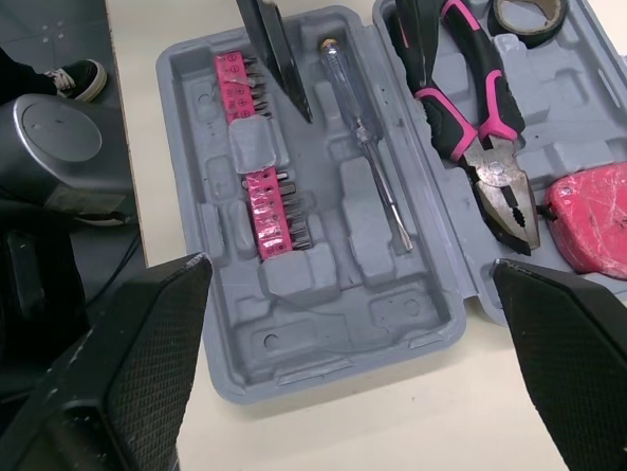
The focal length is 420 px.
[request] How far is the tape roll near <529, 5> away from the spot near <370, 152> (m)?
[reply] 0.140 metres
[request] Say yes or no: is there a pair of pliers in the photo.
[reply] Yes, there is a pair of pliers in the photo.
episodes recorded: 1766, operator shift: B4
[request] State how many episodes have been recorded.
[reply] 1766 episodes have been recorded.
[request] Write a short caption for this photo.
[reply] Open toolkit on a pale tabletop
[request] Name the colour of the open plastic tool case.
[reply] The open tool case is grey.
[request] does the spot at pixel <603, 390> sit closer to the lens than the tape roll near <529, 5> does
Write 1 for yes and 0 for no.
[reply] 1
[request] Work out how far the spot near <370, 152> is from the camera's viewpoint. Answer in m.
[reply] 0.222 metres
